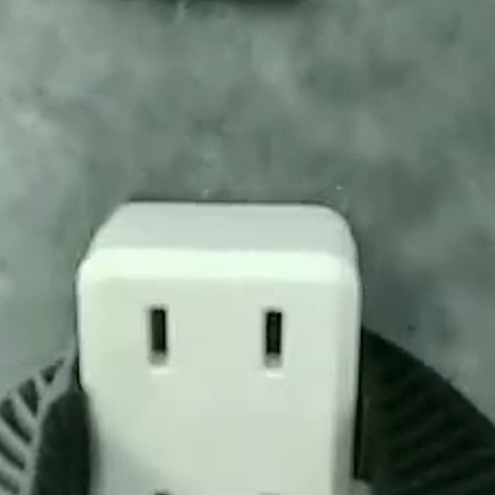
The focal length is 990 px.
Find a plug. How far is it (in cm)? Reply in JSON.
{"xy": [218, 309], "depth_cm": 9.6}
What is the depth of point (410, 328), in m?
0.118
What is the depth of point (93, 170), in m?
0.110
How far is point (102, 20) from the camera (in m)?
0.104
